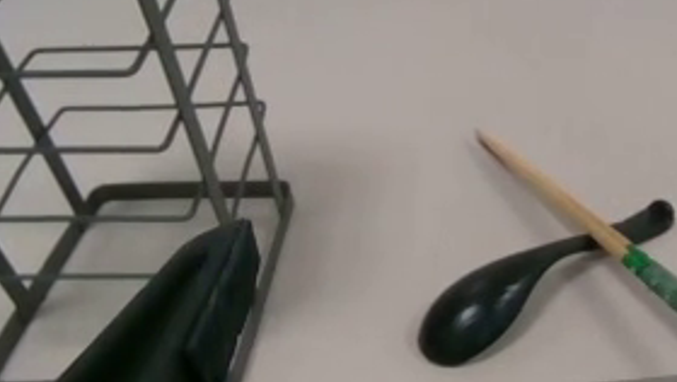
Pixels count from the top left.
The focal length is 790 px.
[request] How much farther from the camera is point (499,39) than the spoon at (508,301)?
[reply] That's about 273 millimeters.
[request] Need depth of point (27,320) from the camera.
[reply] Roughly 423 millimeters.
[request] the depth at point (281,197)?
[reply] Its depth is about 463 millimeters.
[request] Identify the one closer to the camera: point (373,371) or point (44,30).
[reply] Point (373,371), by the look of it.
